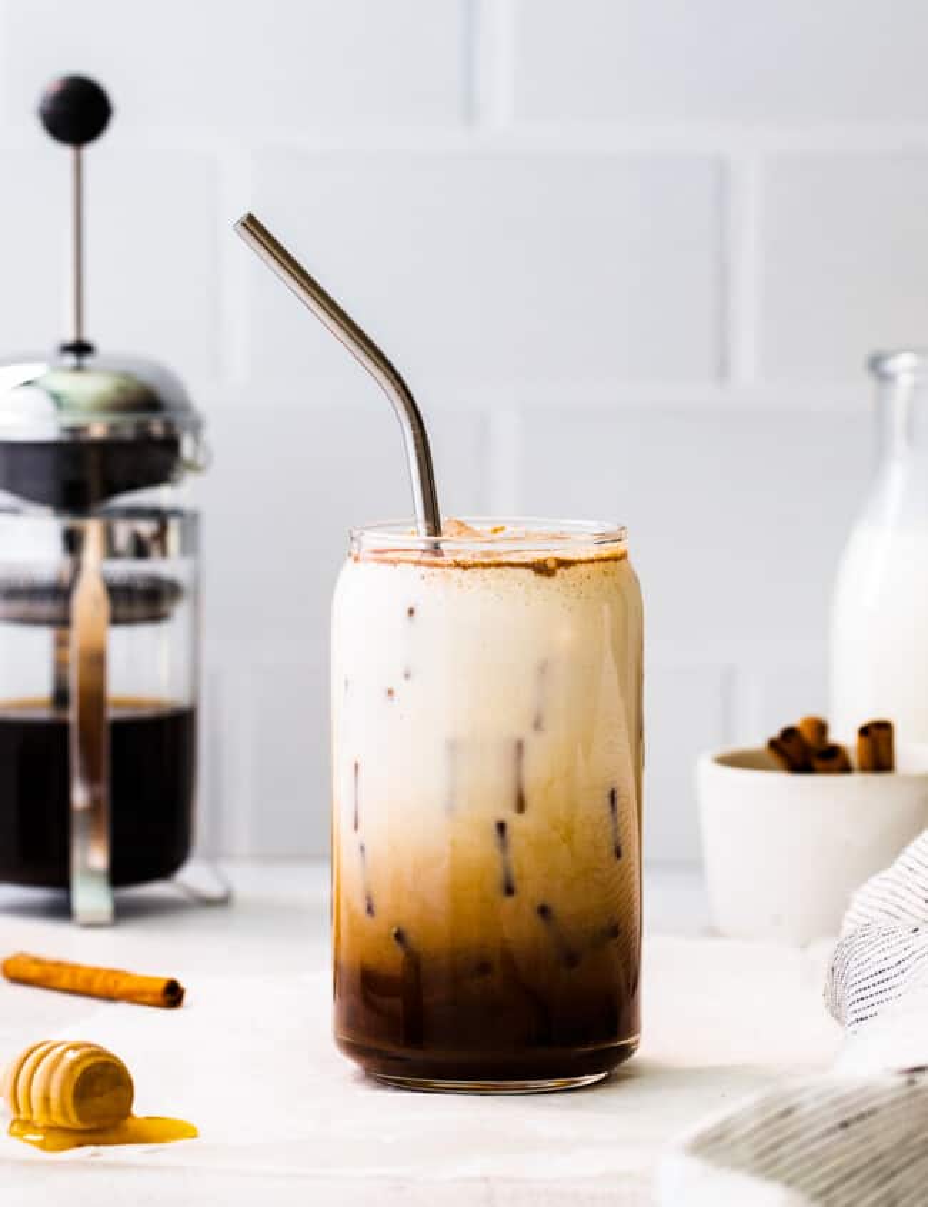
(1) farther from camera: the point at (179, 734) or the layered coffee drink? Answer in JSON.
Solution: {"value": "point at (179, 734)"}
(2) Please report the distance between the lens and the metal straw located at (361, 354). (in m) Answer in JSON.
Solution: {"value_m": 0.730}
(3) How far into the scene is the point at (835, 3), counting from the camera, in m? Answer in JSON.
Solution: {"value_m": 1.085}
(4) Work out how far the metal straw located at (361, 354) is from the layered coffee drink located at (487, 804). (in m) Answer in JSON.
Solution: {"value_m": 0.111}
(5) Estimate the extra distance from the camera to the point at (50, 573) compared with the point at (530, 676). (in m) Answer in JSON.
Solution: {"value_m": 0.251}
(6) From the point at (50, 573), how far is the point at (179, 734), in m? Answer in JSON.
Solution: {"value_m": 0.067}
